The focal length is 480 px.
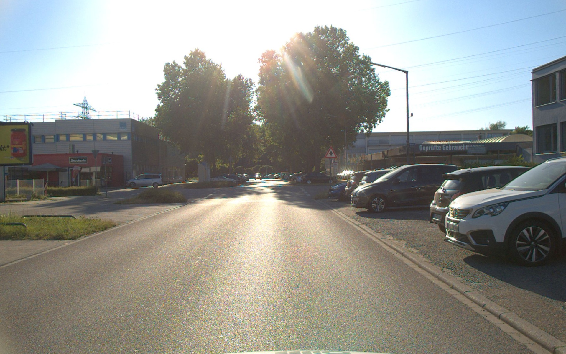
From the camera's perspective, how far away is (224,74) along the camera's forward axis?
70.6m

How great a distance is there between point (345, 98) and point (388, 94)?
7.38m

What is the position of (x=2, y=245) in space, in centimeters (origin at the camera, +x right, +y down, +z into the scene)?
(-706, 168, 1177)

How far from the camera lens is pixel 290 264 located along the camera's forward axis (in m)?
8.44

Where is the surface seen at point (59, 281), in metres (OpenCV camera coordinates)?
(-3.56, 1.60, 7.42)

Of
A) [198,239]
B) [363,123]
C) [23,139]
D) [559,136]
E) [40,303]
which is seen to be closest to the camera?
[40,303]

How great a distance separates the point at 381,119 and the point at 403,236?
60.4 m

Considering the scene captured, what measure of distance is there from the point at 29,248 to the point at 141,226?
460cm

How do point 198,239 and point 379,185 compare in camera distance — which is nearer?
point 198,239

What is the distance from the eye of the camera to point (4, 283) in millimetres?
7598

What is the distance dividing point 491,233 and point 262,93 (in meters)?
64.8

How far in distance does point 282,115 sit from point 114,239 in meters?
52.2

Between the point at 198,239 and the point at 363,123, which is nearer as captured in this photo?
the point at 198,239

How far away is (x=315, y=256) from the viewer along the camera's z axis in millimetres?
9141

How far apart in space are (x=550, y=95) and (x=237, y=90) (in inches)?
1880

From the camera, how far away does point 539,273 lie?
23.0 feet

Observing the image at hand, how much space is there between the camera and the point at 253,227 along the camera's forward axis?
14.0 m

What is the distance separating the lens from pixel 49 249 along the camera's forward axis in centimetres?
1121

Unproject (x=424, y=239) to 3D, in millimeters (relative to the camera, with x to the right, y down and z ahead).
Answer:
(3077, 1396, 10736)

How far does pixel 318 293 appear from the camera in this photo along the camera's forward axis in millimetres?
6330

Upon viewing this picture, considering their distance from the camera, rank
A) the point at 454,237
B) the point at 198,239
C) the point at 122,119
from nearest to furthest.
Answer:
the point at 454,237, the point at 198,239, the point at 122,119

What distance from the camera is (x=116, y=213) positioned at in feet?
71.8

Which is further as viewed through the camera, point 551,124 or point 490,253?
point 551,124
